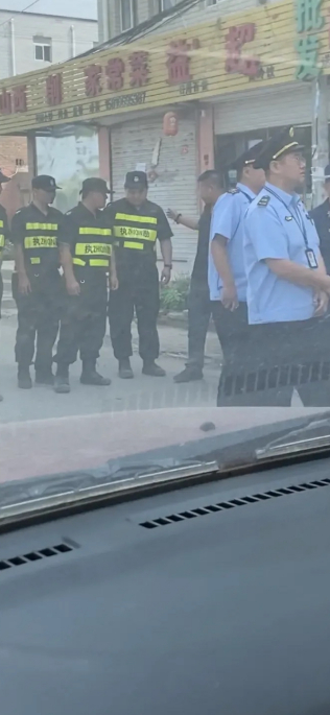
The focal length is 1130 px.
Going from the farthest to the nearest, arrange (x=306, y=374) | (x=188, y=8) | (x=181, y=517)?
(x=188, y=8), (x=306, y=374), (x=181, y=517)

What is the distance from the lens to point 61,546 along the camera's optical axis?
8.14 ft

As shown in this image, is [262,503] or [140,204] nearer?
[262,503]

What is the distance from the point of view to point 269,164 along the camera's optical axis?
6.22 m

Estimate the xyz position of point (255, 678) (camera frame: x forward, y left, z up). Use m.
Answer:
(1.87, -0.15, -0.52)

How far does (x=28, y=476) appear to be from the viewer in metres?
2.91

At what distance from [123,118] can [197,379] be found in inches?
130

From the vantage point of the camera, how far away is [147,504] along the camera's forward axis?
2.73 metres

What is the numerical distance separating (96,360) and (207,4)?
177 inches

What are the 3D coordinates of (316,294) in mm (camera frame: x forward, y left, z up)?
(5764, -778, 320)

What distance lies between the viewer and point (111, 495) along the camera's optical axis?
273 centimetres

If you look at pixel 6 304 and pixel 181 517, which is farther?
pixel 6 304

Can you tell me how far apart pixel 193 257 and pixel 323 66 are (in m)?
3.80

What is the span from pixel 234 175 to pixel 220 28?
3.30 meters

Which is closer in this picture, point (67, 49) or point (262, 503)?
point (262, 503)

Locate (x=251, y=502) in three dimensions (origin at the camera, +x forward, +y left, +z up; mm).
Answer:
(2748, -207, -346)

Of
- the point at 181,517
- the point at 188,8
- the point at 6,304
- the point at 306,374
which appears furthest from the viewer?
the point at 188,8

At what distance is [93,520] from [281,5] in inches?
332

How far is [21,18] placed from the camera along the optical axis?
253 inches

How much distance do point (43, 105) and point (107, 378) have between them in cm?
217

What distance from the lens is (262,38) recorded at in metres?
10.1

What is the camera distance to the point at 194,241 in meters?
7.28

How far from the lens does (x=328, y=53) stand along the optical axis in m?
10.2
